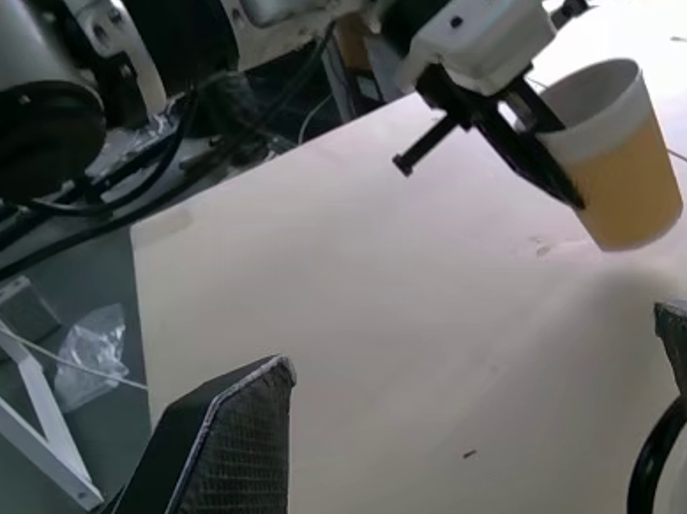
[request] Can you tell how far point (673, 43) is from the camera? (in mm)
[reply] Roughly 643 millimeters.
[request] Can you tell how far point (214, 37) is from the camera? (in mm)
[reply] Roughly 331 millimeters.
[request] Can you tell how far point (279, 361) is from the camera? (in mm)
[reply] Roughly 103 millimeters.
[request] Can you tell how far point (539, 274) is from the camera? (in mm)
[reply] Roughly 435 millimeters.
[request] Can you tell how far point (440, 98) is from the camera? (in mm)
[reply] Roughly 340 millimeters.
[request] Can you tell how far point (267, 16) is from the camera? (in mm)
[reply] Roughly 332 millimeters.
